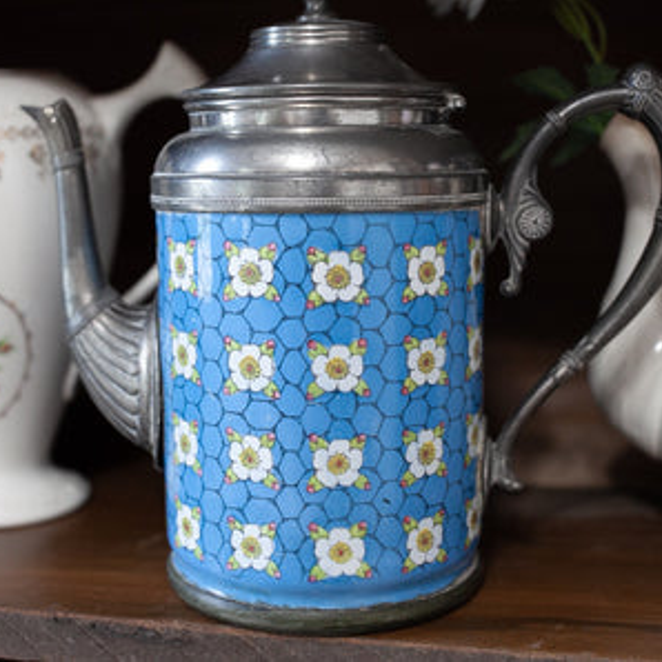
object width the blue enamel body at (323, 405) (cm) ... 11.6
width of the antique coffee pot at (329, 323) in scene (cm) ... 22.0
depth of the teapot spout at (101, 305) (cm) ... 70.2
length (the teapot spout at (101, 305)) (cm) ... 14.9
